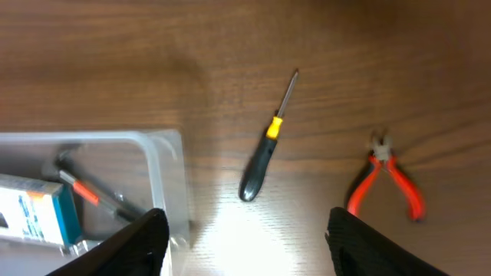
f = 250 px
Would rotating the camera to the left push the pliers seen at (380, 157) further from the centre of view?
=> yes
Working left-to-right across the frame, which of the yellow-handled screwdriver seen at (255, 173) and the pliers seen at (380, 157) gets handled last, the yellow-handled screwdriver seen at (255, 173) or the pliers seen at (380, 157)?
=> the pliers
